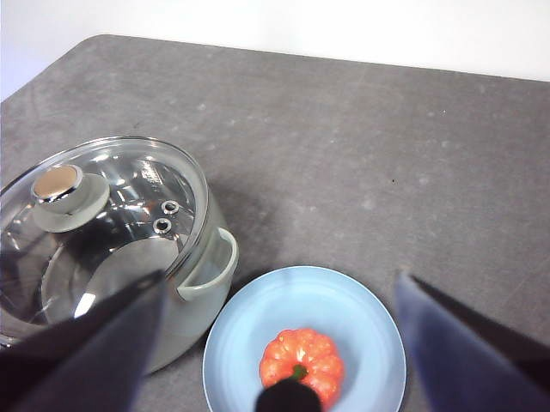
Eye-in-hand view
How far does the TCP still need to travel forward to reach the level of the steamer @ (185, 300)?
18.1 centimeters.
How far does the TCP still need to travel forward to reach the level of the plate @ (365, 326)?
22.4 centimeters.
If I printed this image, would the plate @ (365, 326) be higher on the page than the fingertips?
No.
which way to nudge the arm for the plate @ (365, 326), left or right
Right.
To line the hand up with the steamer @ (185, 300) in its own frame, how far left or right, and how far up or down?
8.7 centimeters left, 13.6 centimeters down.
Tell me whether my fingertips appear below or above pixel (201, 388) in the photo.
Above.
